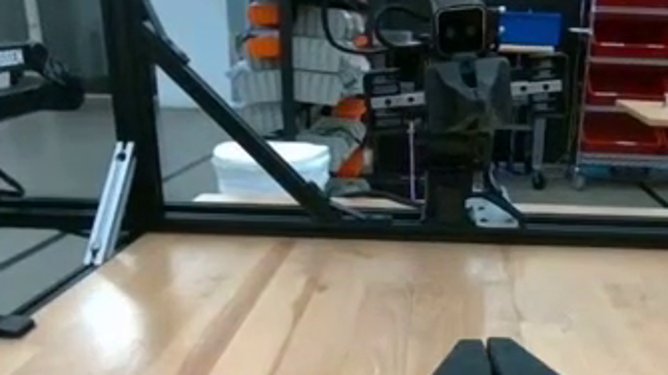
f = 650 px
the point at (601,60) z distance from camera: 3.92m
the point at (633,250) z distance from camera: 0.70m
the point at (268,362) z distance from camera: 0.48m
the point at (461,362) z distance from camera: 0.09m
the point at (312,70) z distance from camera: 2.68m
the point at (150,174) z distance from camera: 0.78m
